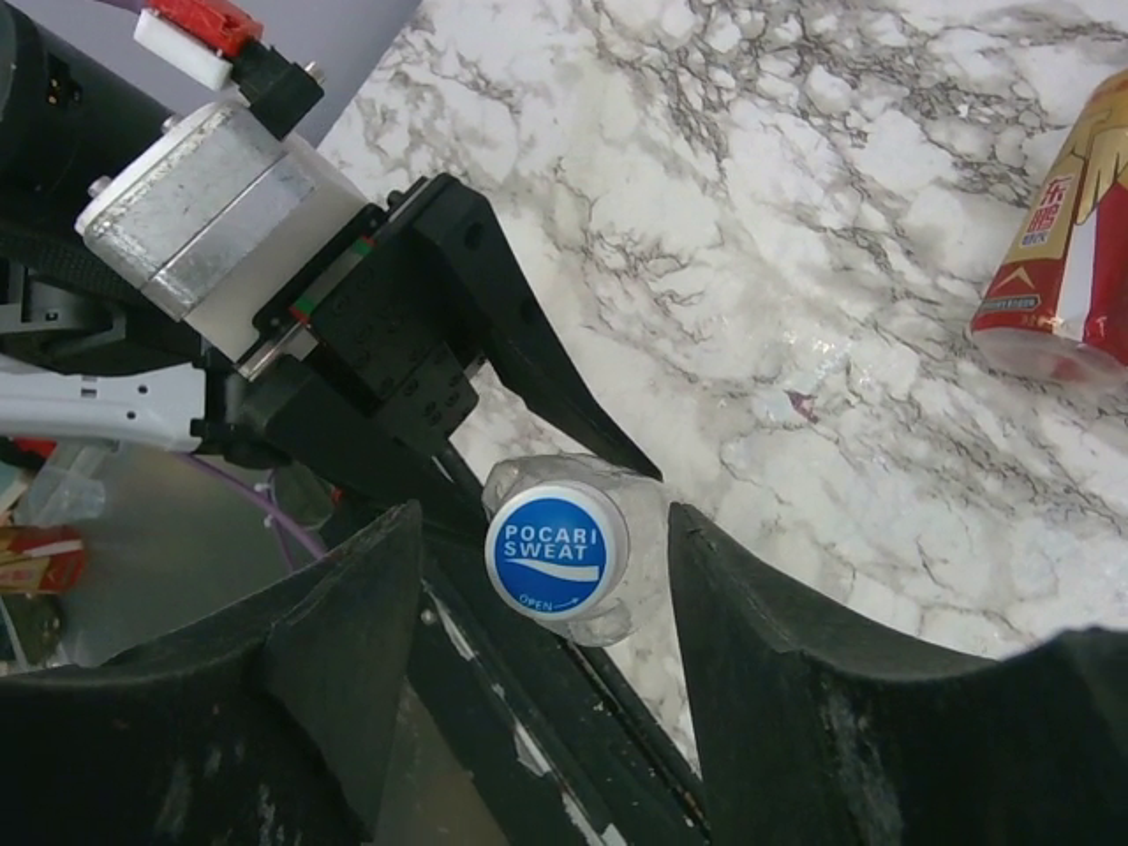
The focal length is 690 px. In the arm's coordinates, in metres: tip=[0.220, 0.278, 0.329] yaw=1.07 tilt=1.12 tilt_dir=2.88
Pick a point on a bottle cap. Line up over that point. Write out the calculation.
Bottle cap: at (557, 545)
Spot straight below the gripper: (542, 518)
Gap right in the image ≈ 0.003 m
Gap up in the image ≈ -0.006 m
Image right, in the arm's axes = (cos(yaw), sin(yaw)) = (cos(1.07), sin(1.07)) = (0.480, 0.877)
Image up, in the arm's axes = (-sin(yaw), cos(yaw)) = (-0.877, 0.480)
Move = gap right * image right + gap up * image up = 0.003 * (0.480, 0.877) + (-0.006) * (-0.877, 0.480) = (0.007, 0.000) m
Goal = tip + move = (0.220, 0.278) + (0.007, 0.000) = (0.227, 0.278) m
Distance to move = sqrt(0.007^2 + 0.000^2) = 0.007 m
Lined up before moving (within 0.02 m)? 0.007 < 0.02, so yes
